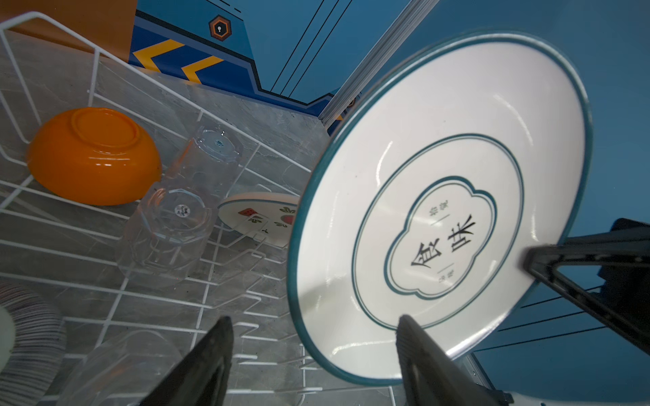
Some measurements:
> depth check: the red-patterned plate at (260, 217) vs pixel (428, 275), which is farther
The red-patterned plate at (260, 217).
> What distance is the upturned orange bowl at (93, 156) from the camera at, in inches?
Approximately 8.9 inches.
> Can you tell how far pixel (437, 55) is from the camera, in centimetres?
Approximately 8.2 centimetres.
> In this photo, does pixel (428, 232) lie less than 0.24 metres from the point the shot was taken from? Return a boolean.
True
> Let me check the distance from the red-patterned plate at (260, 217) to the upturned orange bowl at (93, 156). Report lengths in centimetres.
Approximately 18.0 centimetres.
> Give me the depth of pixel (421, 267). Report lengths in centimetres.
Approximately 13.1 centimetres.
